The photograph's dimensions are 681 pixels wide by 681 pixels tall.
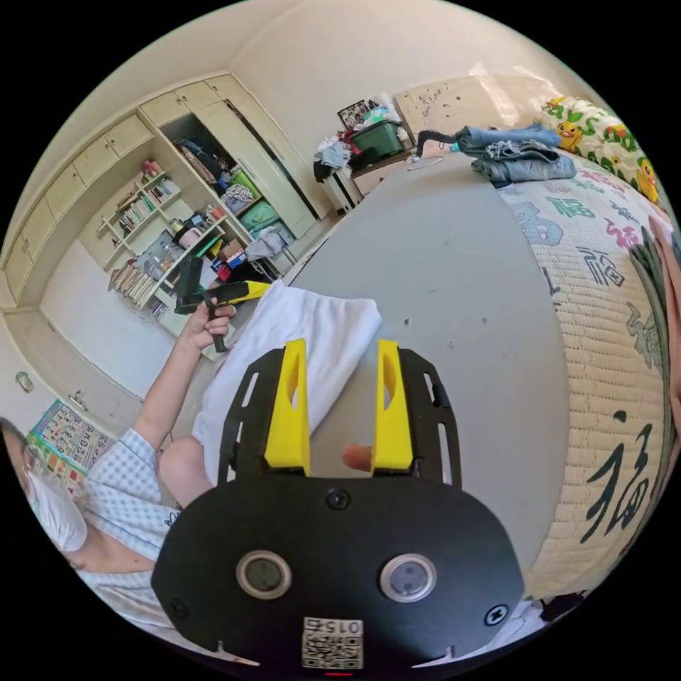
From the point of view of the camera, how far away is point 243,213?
1974 mm

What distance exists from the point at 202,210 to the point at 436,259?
9.192 feet

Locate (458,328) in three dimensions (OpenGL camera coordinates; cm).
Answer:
(12.7, 1.7, -18.9)

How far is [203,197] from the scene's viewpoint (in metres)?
1.613

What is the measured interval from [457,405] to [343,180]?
97.98 inches

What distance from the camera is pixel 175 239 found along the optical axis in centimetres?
163.4

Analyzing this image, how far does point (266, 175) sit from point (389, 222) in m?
2.559

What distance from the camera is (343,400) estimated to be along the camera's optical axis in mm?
213

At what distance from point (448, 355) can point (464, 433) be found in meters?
0.077

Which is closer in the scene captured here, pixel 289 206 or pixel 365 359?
pixel 365 359

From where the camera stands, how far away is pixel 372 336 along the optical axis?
0.782 ft

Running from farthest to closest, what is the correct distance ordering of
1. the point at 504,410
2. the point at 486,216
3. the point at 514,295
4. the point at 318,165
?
the point at 318,165, the point at 486,216, the point at 514,295, the point at 504,410

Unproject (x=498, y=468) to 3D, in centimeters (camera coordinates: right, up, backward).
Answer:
(11.9, -9.2, -10.3)

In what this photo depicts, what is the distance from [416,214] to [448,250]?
217 mm

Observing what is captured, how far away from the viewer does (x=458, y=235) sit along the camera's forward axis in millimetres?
278

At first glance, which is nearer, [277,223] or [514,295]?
[514,295]

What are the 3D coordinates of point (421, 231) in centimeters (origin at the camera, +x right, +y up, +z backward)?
(16.6, 22.5, -34.4)

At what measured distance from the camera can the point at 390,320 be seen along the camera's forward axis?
0.810 ft

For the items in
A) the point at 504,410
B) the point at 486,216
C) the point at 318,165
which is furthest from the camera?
the point at 318,165

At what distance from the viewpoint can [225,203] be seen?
1.764 m

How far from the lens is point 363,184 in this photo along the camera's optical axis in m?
1.675

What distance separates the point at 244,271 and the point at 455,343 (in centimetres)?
246.6

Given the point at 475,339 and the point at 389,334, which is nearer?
the point at 475,339
